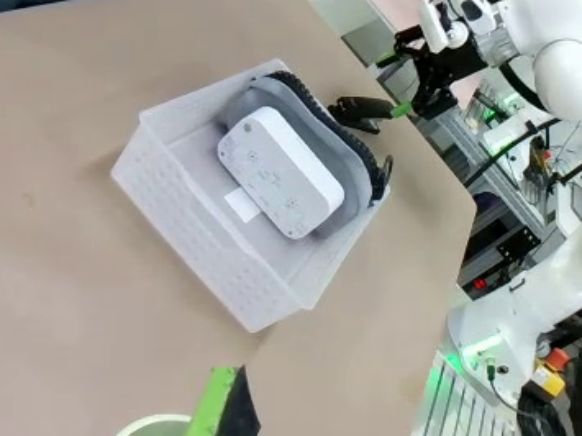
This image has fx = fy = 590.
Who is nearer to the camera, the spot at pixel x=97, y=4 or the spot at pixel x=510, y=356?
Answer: The spot at pixel x=97, y=4
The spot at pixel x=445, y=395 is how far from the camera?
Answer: 91 centimeters
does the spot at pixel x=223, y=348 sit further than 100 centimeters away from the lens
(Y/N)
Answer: N
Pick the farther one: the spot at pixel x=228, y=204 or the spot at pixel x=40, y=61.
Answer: The spot at pixel x=228, y=204
